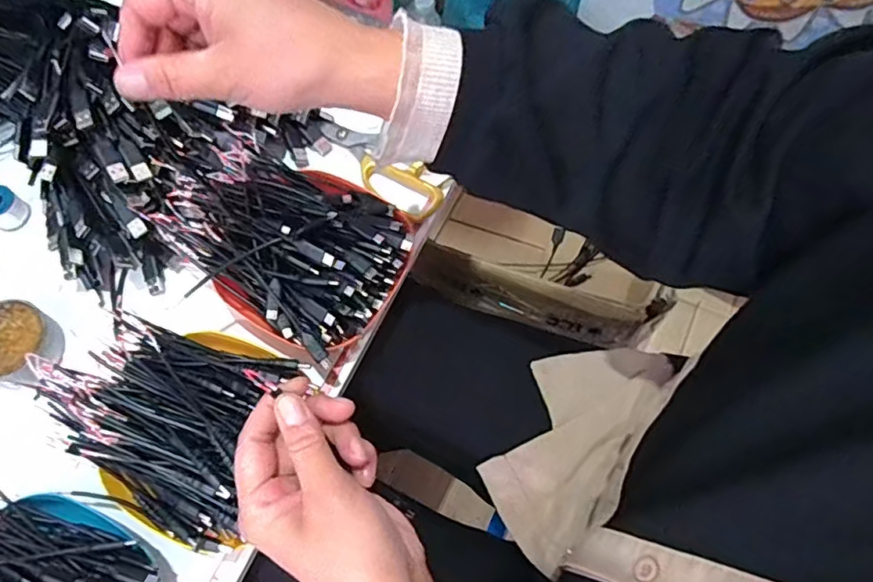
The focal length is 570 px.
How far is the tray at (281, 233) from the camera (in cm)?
43.4
